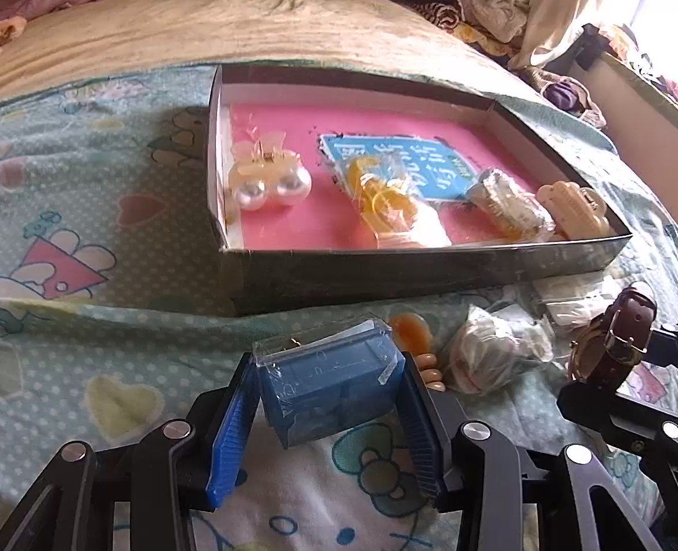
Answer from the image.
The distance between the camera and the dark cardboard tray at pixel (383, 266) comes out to 14.5 cm.
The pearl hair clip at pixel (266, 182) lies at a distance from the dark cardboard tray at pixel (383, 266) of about 8.2 cm.
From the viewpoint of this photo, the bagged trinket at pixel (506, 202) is 21.9 cm away.
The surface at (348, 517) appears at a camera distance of 11.0 cm.
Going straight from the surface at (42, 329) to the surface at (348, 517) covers 14.5 cm.
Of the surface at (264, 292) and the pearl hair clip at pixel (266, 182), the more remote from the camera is the pearl hair clip at pixel (266, 182).
